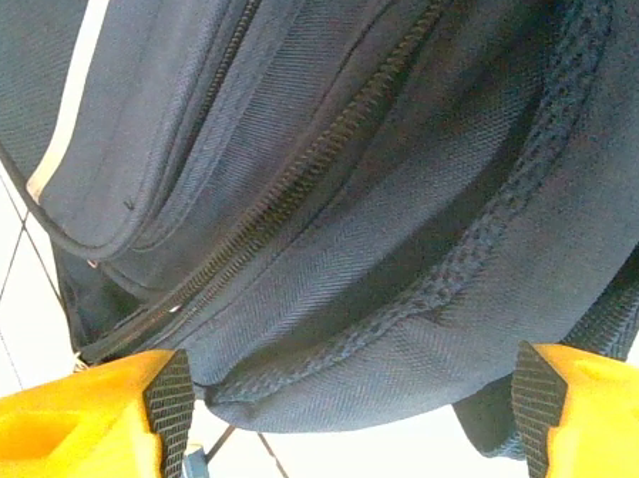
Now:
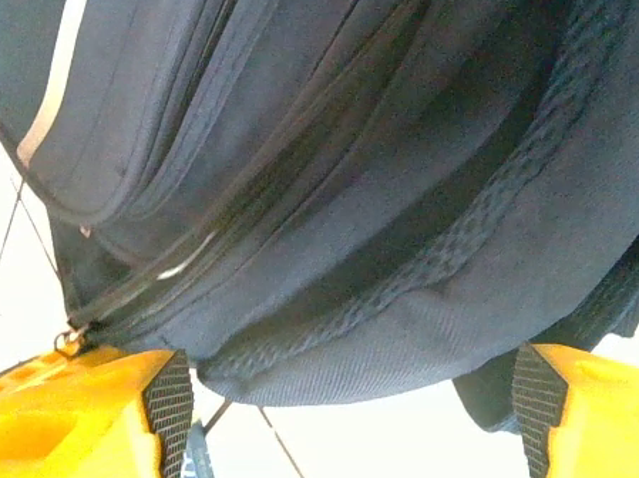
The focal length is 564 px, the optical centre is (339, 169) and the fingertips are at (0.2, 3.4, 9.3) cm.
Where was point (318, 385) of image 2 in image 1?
[320, 411]
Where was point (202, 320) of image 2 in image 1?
[209, 346]
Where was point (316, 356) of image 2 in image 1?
[319, 381]
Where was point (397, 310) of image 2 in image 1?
[395, 336]
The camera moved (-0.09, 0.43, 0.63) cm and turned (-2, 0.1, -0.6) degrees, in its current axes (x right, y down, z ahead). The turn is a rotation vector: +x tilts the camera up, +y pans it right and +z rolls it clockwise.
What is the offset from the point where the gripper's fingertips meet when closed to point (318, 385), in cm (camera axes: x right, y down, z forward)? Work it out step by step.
In image 1: (320, 411)
Lens distortion: small
Without the rotation = (320, 411) rotated by (2, -0.1, 0.6) degrees = (317, 388)
Disparity in y = 388 − 385 = 3 px, too small to triangulate
Depth ≈ 13.3 cm
Right of the camera = (x − centre x) × depth ÷ focal length = (318 − 339) × 13.3 ÷ 564 = -0.5 cm
Down from the camera = (y − centre y) × depth ÷ focal length = (385 − 169) × 13.3 ÷ 564 = 5.1 cm
Offset = (right, down, depth) − fingertips = (-0.5, 5.1, 13.3) − (0.2, 3.4, 9.3) = (-0.7, 1.7, 4.0) cm
Would closing now pinch that exact spot? no
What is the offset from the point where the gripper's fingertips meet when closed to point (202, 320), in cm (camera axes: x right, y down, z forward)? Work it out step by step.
In image 1: (209, 346)
Lens distortion: small
Without the rotation = (209, 346) rotated by (2, -0.1, 0.6) degrees = (208, 323)
Disparity in x = 208 − 202 = 6 px, too small to triangulate
Depth ≈ 15.7 cm
Right of the camera = (x − centre x) × depth ÷ focal length = (202 − 339) × 15.7 ÷ 564 = -3.8 cm
Down from the camera = (y − centre y) × depth ÷ focal length = (320 − 169) × 15.7 ÷ 564 = 4.2 cm
Offset = (right, down, depth) − fingertips = (-3.8, 4.2, 15.7) − (0.2, 3.4, 9.3) = (-4.0, 0.8, 6.4) cm
Would closing now pinch that exact spot? no
